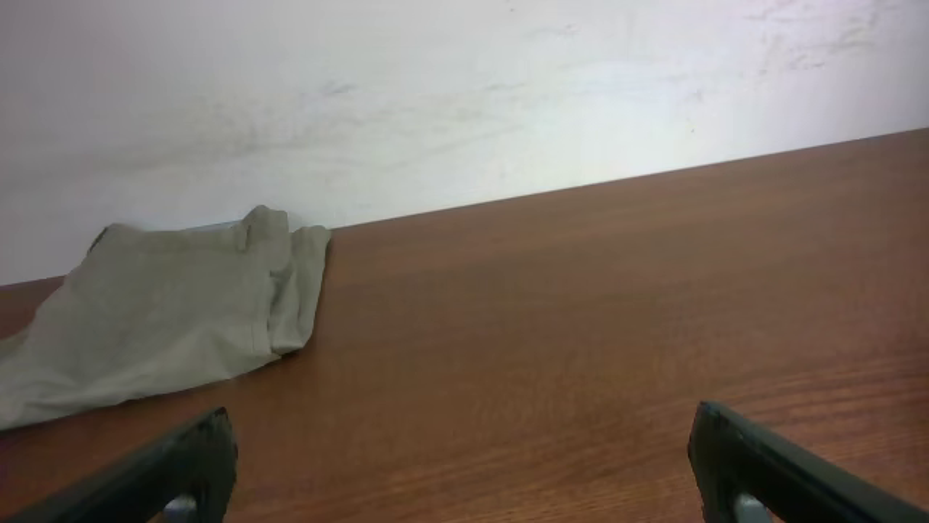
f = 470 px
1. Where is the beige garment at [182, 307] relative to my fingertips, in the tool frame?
26.1 centimeters left, 15.4 centimeters down and 29.7 centimeters forward
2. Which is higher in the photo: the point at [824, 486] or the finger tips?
The finger tips
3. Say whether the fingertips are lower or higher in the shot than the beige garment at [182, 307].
Lower
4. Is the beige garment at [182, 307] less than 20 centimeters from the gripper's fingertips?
No
